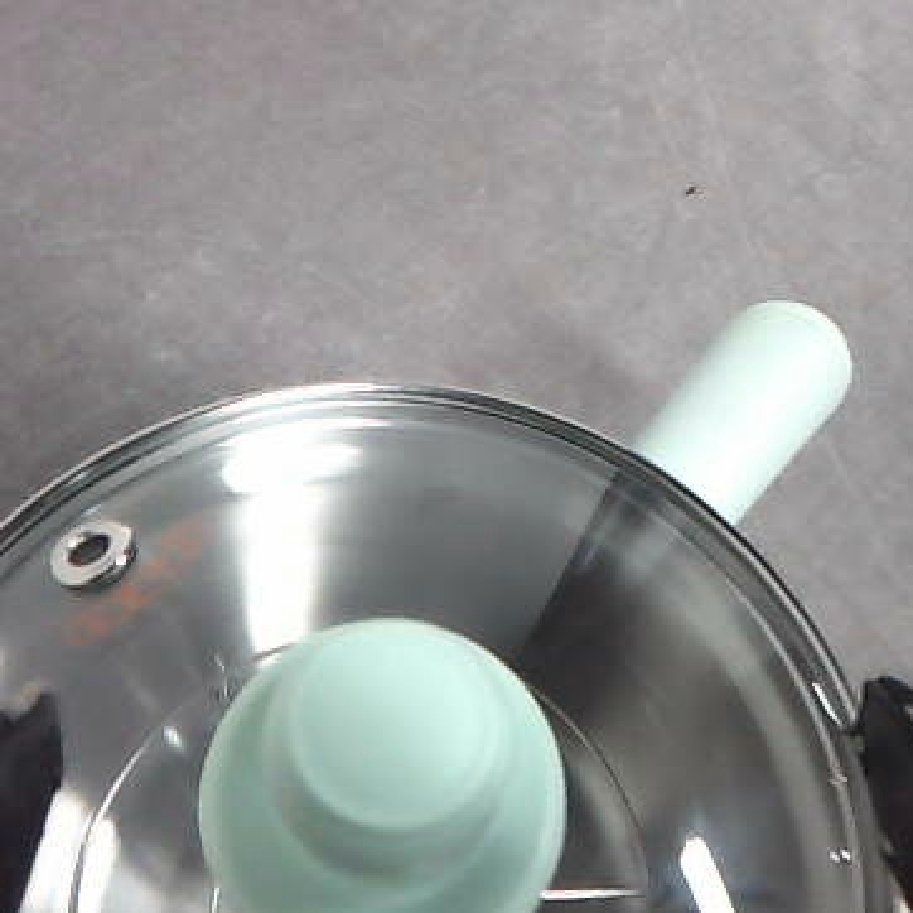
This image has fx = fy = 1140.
When the mint-green knob is pulled away from the lid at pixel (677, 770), which side of the mint-green knob goes first, left or right?
left

Sorting objects by depth in ascending order, with depth measured from the camera, which comes first, the lid or the mint-green knob?
the mint-green knob

Which side of the lid do I nudge, left or right, so it ends up closer to the middle of the image?
right

Moving straight at a fixed speed, which of the mint-green knob or the lid would take the camera more seconds to touch?
the lid

